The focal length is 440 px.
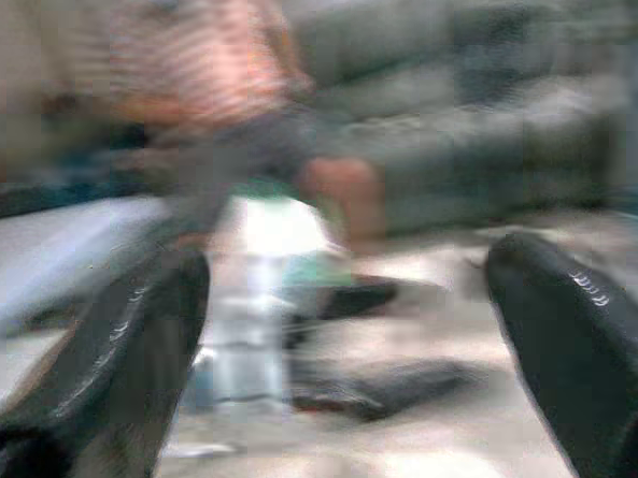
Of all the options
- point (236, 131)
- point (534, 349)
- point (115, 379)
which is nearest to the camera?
point (115, 379)

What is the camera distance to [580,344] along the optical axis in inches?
2.82

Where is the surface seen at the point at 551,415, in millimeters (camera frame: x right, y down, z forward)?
(43, 33, 82)

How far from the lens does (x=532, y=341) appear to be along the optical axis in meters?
0.087

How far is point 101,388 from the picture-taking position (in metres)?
0.059

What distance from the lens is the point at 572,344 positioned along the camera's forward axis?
0.073 metres

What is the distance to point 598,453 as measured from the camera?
7.0cm

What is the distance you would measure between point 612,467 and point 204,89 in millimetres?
966

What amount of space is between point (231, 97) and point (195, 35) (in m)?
0.152

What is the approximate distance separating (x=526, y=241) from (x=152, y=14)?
1.035m

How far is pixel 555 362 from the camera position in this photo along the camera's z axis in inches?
3.14

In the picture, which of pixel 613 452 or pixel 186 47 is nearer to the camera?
pixel 613 452

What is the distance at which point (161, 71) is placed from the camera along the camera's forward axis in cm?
95.2

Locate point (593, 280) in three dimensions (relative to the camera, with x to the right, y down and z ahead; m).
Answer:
(0.047, 0.007, 0.074)

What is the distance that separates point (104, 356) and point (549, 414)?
0.078 metres

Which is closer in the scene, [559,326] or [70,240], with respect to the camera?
[559,326]

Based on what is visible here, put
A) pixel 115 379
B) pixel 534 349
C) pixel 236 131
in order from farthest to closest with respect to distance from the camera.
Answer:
pixel 236 131
pixel 534 349
pixel 115 379

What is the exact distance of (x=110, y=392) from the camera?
0.061 m

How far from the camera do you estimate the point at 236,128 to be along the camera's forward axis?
840 mm

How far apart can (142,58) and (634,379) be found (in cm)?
111.7

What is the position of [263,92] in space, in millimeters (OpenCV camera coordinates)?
(-123, -321, 945)

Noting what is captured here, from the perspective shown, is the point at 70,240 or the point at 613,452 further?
the point at 70,240
